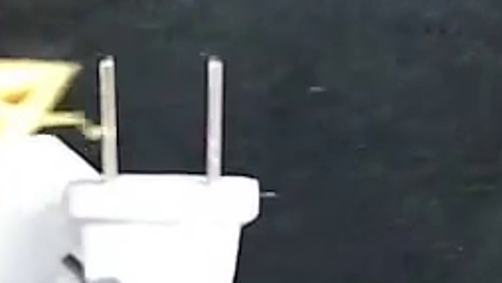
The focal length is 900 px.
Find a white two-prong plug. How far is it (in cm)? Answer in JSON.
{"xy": [161, 234], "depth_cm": 11.5}
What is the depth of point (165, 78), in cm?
12.2
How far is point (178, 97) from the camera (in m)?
0.123
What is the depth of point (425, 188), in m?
0.127
